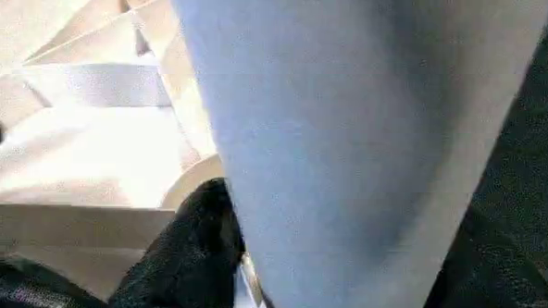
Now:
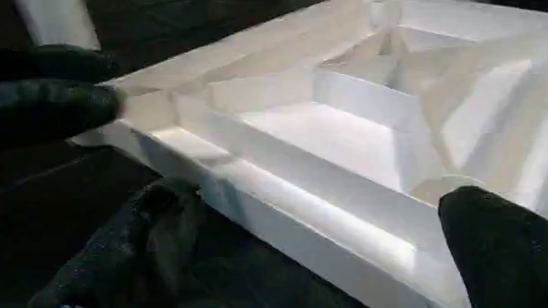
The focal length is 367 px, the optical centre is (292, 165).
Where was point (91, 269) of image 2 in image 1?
on the gripper
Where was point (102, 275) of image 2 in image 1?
on the gripper
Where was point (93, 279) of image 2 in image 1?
on the gripper
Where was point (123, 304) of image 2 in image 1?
on the gripper
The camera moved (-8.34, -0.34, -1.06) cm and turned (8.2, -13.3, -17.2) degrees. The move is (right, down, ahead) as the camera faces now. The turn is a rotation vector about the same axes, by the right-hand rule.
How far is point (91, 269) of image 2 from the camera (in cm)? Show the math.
Same point in image 1: it moves with the camera, so can't triangulate
Depth by eye ≈ 6.3 cm
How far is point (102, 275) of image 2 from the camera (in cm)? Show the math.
Same point in image 1: it moves with the camera, so can't triangulate
Depth by eye ≈ 6.2 cm
